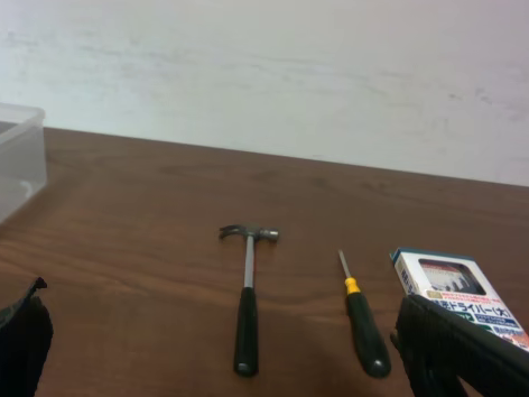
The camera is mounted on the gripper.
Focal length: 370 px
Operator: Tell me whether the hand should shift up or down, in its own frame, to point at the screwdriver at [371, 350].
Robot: Down.
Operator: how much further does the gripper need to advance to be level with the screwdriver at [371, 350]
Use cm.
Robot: About 13.3 cm.
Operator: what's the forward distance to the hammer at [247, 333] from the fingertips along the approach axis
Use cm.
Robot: About 14.4 cm.
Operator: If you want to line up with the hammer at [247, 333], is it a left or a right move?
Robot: Right.
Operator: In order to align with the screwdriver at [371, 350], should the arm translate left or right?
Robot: Right.
